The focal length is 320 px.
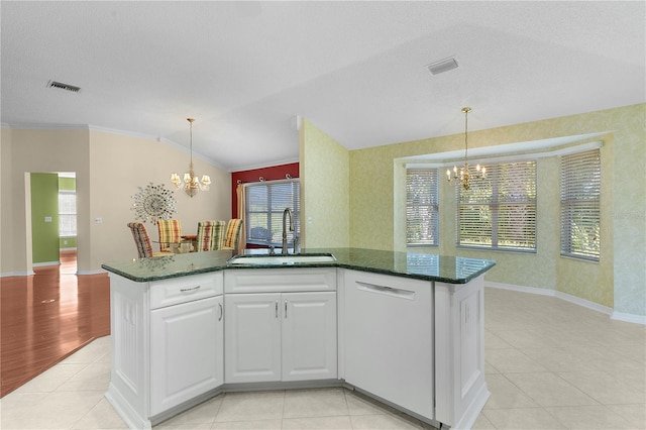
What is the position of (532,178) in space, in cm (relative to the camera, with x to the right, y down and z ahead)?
(325, -57, 494)

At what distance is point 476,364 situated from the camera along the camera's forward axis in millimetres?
1984

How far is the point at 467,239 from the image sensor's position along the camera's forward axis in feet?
18.0

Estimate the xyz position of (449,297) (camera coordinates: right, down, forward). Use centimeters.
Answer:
(66, 43, 166)

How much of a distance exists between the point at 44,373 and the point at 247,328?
1.70m

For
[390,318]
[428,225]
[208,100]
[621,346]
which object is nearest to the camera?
[390,318]

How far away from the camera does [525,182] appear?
197 inches

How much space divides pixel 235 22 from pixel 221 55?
2.00 feet

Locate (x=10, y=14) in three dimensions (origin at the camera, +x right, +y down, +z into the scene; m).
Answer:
(-2.92, -1.87, 2.97)

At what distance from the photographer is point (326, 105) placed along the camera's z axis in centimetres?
446

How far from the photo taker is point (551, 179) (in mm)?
4758

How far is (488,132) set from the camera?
4.64 m

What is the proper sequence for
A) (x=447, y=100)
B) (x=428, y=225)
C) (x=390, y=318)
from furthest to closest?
(x=428, y=225) → (x=447, y=100) → (x=390, y=318)

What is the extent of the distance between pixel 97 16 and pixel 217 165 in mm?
5417

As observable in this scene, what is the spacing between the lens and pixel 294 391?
2.17 m

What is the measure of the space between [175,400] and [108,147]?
605cm

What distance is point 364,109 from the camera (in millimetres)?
4469

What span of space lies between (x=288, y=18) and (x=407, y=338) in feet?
9.20

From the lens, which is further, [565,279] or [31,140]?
[31,140]

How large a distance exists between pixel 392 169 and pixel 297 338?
4.03m

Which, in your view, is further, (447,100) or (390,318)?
(447,100)

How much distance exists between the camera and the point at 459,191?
5.54 metres

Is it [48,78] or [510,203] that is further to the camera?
[510,203]
